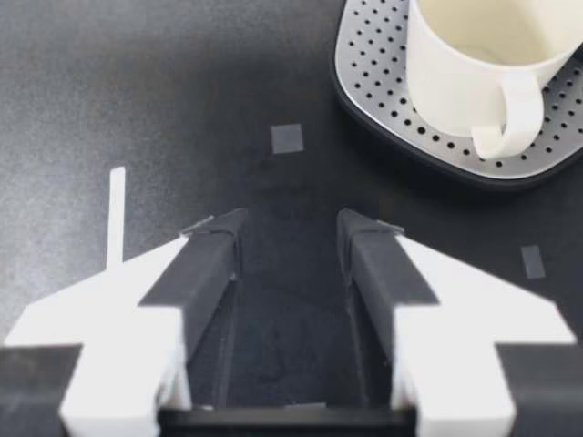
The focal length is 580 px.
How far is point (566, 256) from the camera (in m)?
0.33
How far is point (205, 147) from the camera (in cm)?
36.5
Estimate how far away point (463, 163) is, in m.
0.32
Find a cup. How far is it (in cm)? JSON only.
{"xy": [490, 49], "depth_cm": 32.8}
